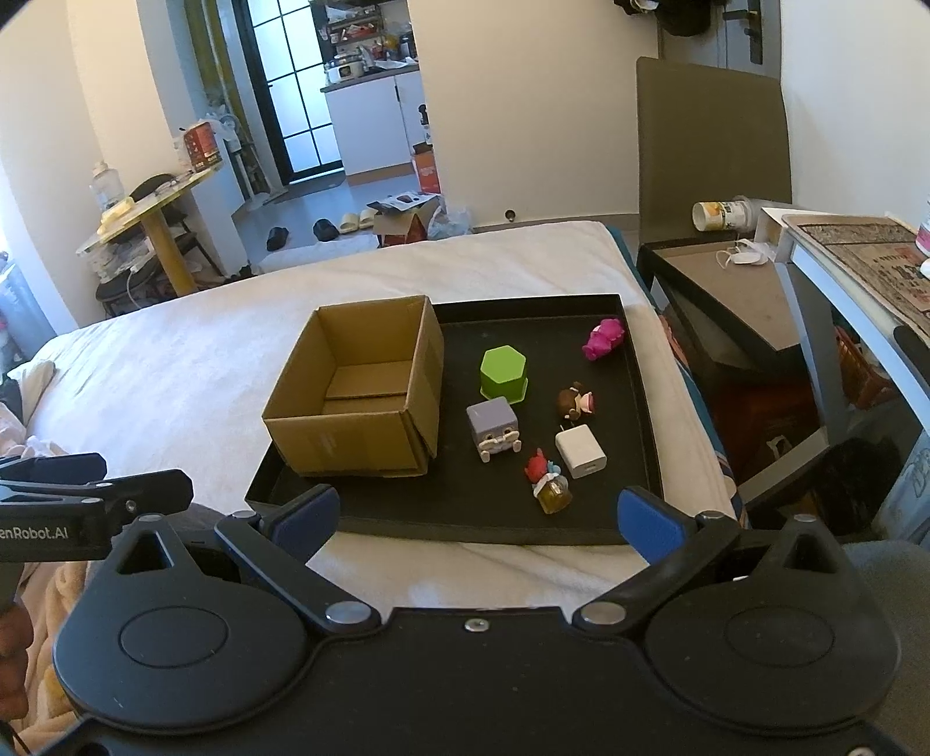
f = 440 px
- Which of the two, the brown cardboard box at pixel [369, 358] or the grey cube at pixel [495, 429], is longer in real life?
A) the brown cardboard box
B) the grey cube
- A
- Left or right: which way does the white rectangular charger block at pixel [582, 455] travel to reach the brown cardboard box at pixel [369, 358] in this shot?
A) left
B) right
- A
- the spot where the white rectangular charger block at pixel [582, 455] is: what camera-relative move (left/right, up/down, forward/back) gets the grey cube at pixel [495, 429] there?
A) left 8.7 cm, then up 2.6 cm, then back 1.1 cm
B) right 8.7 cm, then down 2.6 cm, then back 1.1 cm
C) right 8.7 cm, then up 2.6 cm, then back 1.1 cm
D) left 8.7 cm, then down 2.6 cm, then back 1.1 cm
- B
